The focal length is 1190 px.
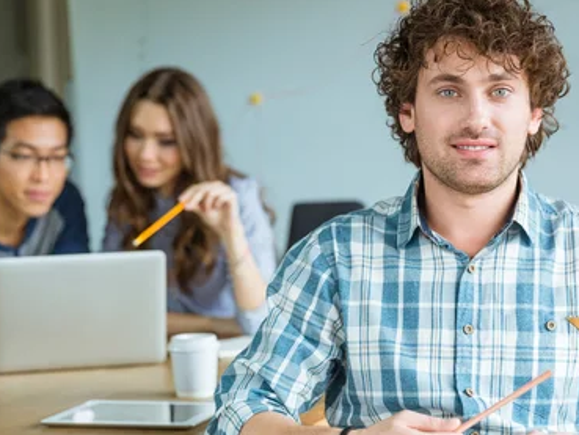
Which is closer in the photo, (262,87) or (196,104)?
(196,104)

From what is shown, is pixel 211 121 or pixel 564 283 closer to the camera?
pixel 564 283

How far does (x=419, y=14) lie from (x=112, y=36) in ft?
10.9

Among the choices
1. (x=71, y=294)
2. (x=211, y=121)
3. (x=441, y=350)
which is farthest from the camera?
(x=211, y=121)

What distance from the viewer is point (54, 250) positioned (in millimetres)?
3115

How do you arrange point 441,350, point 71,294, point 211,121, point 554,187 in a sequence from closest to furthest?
point 441,350, point 71,294, point 211,121, point 554,187

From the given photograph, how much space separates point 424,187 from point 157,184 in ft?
5.13

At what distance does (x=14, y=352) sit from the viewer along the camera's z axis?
2417 millimetres

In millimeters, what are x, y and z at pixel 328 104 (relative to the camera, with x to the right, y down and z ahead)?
(152, -437, 4610)

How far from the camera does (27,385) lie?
230 centimetres

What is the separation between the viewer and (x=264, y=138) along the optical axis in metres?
4.71

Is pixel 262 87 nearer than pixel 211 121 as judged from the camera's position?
No

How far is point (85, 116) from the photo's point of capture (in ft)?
16.3

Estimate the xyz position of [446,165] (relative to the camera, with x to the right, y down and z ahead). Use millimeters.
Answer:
(223, -74, 1691)

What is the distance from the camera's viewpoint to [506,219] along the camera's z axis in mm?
1739

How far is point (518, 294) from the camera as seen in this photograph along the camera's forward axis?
66.1 inches

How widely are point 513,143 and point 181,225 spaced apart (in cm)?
160

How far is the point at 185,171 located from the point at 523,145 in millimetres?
1674

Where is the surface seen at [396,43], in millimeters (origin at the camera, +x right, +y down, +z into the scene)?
(167, -273, 1866)

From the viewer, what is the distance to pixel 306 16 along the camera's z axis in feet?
15.2

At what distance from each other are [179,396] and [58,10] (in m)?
4.73

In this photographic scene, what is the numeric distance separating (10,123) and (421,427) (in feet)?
6.15

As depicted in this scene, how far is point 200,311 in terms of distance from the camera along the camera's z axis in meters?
3.17
